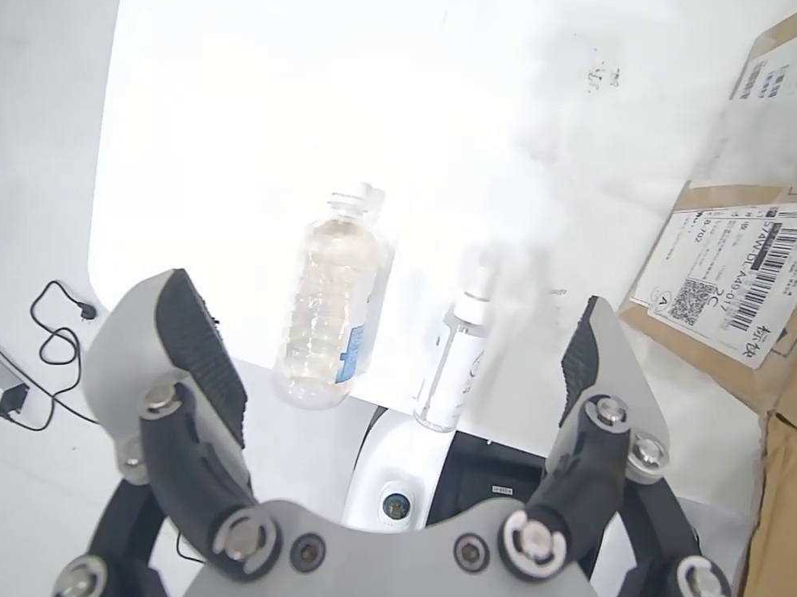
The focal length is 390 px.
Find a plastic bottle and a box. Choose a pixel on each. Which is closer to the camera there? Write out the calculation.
Plastic bottle: pixel (317, 358), depth ~ 30.8 cm
Box: pixel (783, 270), depth ~ 15.8 cm
Compare the depths: 15.8 < 30.8
Answer: box
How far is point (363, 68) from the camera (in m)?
0.30
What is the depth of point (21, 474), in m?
1.20
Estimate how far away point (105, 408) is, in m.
0.09
